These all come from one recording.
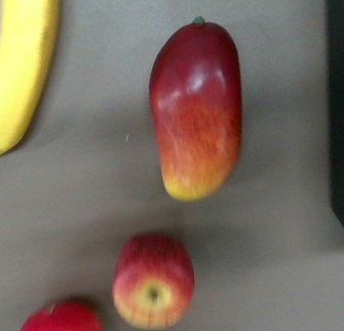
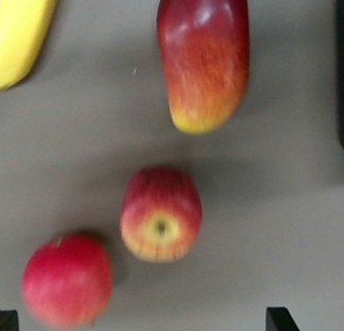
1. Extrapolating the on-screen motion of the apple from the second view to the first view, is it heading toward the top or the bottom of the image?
the bottom
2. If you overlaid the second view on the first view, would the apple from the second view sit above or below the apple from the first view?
above
